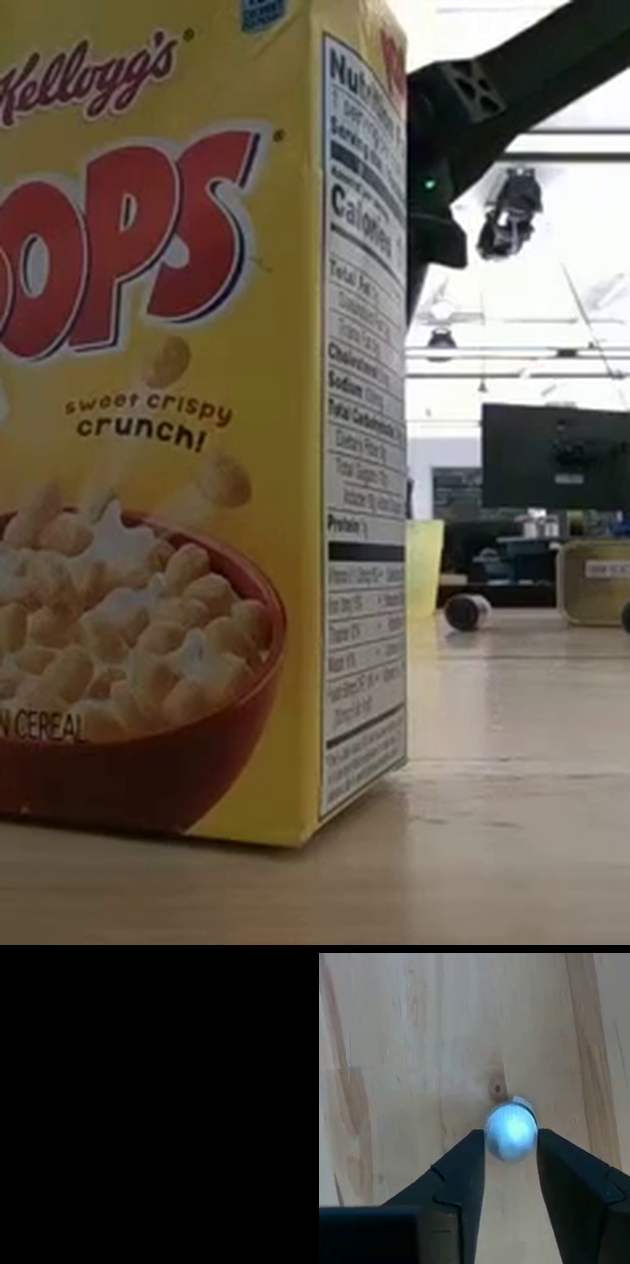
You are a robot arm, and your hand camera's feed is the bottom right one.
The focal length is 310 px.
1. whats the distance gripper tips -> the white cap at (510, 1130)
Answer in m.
About 0.007 metres.
